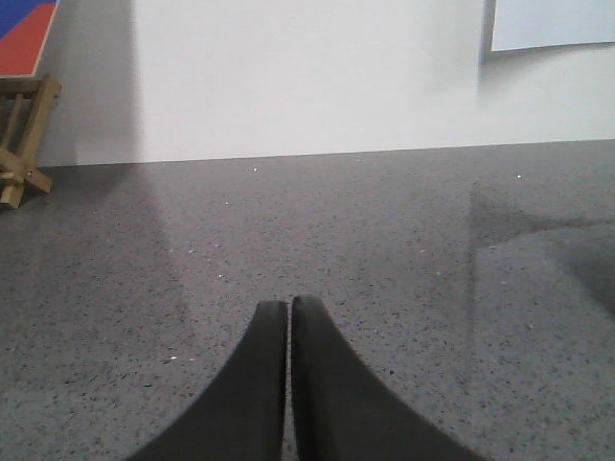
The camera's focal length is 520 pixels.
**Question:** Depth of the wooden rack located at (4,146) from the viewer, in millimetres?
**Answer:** 544

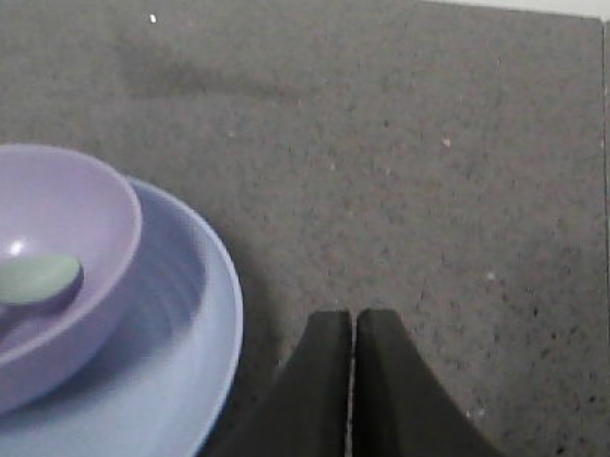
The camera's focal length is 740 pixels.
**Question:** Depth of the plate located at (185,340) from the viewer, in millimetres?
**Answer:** 312

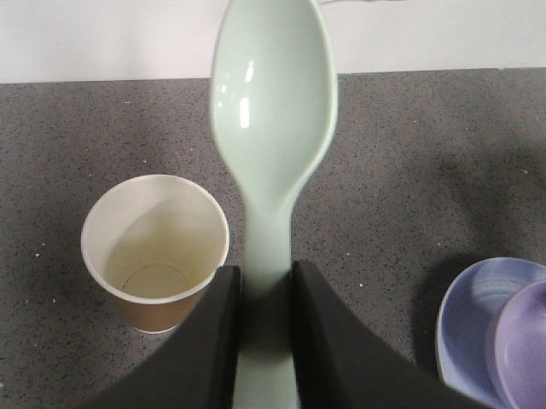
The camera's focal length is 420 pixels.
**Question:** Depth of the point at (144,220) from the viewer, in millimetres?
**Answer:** 302

